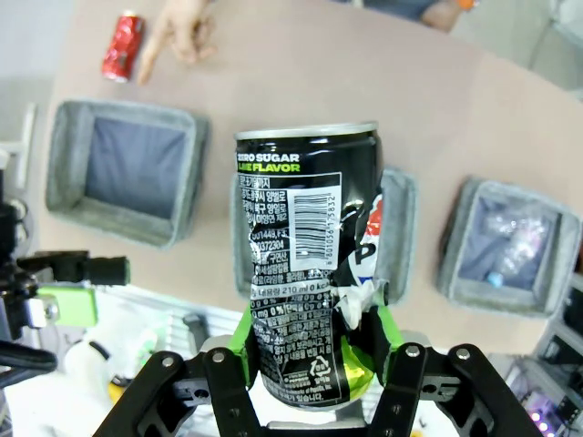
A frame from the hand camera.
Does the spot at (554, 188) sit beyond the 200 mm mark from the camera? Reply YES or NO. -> YES.
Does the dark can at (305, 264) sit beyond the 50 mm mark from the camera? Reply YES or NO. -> YES.
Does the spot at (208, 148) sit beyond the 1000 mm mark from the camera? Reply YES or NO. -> NO.
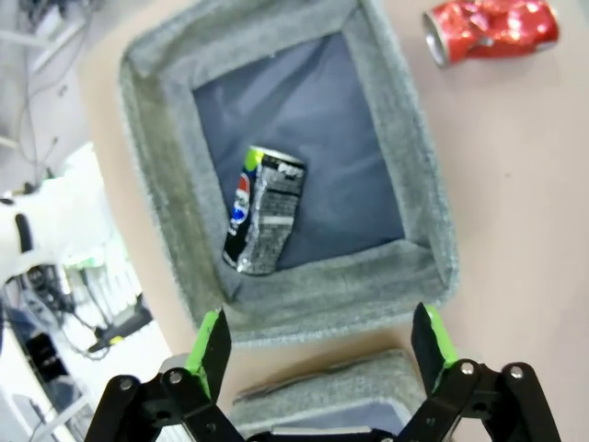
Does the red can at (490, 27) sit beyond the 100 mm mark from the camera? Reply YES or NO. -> YES.
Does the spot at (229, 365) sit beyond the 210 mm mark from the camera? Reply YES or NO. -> YES.
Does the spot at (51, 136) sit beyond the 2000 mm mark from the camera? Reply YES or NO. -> NO.
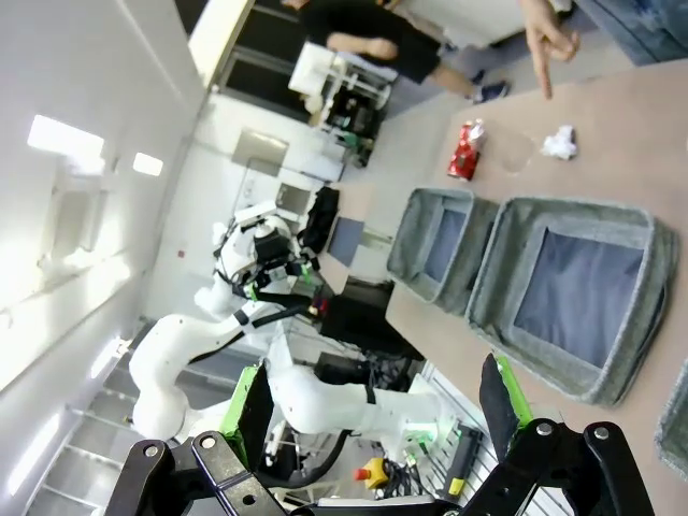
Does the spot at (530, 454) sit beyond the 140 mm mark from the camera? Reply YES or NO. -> NO.
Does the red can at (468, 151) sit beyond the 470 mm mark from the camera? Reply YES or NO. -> YES.
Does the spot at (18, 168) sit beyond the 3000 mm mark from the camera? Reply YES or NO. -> NO.
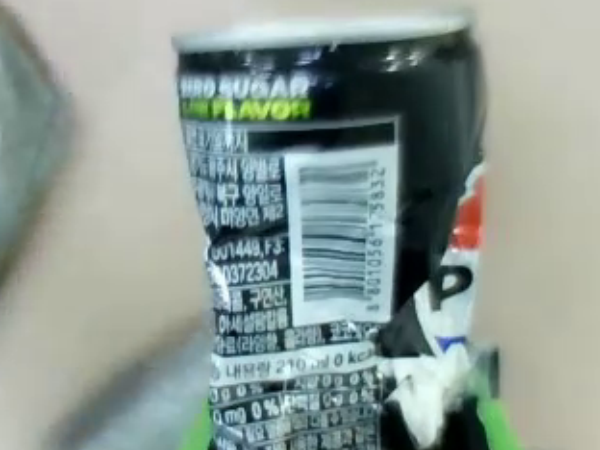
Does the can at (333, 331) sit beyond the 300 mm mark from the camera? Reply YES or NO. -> NO.
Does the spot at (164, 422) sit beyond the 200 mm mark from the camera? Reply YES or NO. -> YES.
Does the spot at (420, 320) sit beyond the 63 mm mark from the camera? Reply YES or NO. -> YES.
